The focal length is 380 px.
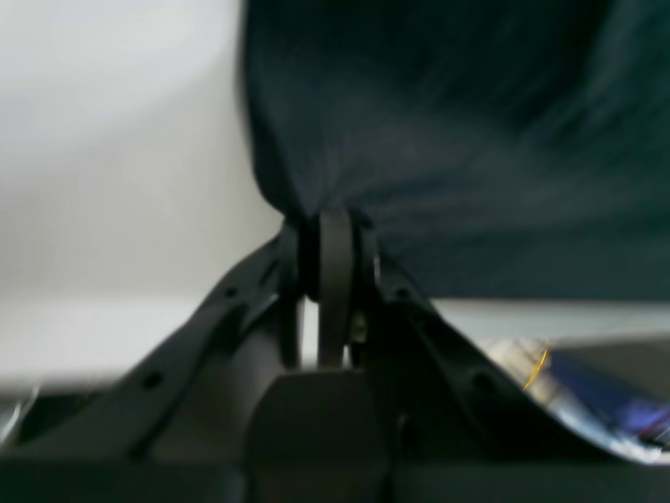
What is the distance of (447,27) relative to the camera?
0.651ft

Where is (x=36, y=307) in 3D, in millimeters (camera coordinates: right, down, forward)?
(-161, 30, 198)

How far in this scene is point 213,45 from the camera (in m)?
0.196

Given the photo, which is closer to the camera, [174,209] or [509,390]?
[509,390]

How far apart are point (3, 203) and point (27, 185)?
16mm

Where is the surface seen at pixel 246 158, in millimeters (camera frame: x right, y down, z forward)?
(-47, -49, 200)

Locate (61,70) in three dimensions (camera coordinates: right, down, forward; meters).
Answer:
(-0.140, -0.092, 0.189)

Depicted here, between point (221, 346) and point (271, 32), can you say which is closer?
point (221, 346)

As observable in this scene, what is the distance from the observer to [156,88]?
0.194 metres

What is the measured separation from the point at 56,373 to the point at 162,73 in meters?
0.172

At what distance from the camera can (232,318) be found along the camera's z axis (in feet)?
0.249

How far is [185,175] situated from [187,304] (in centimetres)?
7.0

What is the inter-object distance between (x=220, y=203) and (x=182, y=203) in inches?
0.78

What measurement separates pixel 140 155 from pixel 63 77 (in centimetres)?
5.4

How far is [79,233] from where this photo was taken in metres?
0.196

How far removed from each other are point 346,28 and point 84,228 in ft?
0.559

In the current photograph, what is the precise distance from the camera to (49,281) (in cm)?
19.7

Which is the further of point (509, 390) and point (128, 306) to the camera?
point (128, 306)

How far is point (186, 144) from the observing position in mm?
198

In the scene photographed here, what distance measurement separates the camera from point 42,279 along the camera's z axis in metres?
0.197

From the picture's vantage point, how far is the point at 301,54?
0.189 m
